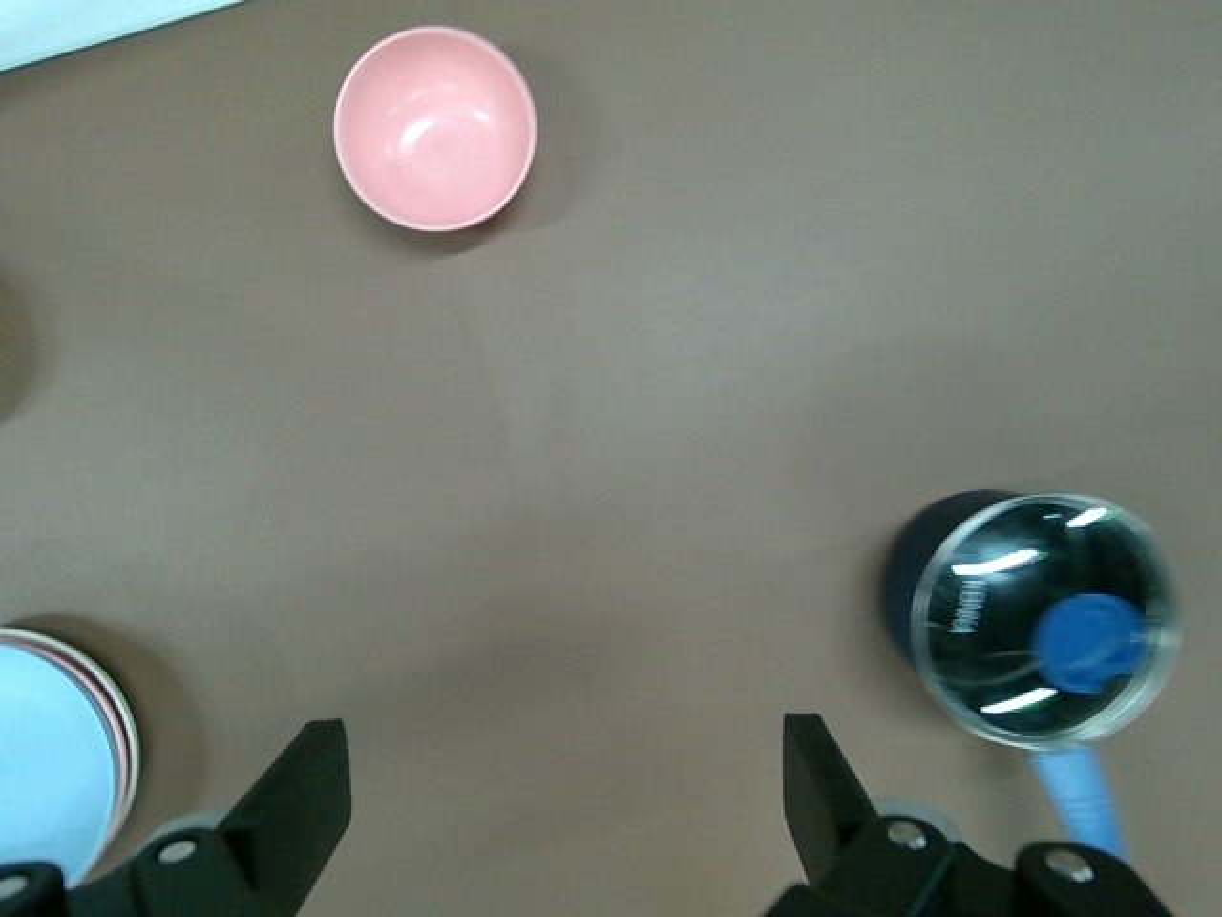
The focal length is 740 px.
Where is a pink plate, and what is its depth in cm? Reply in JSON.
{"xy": [434, 109], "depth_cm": 51.8}
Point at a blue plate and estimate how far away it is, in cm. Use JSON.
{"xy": [58, 753], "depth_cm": 54.1}
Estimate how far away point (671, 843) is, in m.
0.574
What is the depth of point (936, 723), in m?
0.568
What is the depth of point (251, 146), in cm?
54.2
